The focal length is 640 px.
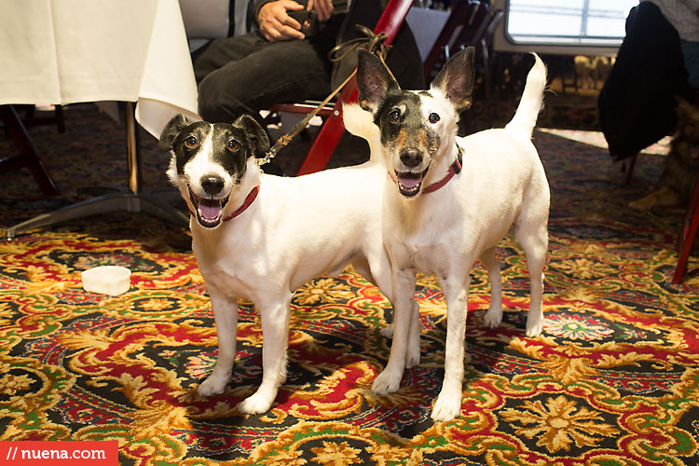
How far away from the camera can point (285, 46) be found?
8.12ft

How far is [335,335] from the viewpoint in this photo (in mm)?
2191

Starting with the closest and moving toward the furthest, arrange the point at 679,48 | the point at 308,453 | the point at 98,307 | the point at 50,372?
the point at 308,453
the point at 50,372
the point at 98,307
the point at 679,48

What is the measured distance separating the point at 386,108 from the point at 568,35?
19.5 feet

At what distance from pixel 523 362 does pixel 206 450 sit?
102cm

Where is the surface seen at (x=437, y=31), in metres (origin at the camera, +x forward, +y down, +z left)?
(5.39, -1.71, -0.74)

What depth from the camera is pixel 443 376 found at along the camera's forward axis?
194 cm

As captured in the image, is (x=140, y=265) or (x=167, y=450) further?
(x=140, y=265)

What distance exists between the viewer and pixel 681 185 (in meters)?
3.79

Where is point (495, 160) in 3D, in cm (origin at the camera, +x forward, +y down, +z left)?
(180, -20, -41)

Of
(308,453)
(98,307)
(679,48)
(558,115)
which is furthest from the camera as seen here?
(558,115)

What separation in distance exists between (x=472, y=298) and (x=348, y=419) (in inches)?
39.2

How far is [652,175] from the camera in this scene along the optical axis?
4.79m

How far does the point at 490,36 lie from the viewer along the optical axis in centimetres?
662

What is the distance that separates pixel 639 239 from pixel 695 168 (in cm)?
76

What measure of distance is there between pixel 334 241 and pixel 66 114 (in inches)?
244

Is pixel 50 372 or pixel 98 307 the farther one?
pixel 98 307

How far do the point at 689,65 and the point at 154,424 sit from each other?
10.6ft

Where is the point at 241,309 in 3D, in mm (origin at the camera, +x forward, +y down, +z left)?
(2379, 287, 402)

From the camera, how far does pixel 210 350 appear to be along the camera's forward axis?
2.07 meters

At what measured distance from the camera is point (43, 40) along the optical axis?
7.62 feet

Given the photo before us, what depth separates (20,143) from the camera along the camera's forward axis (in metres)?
3.63

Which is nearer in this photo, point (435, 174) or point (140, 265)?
point (435, 174)
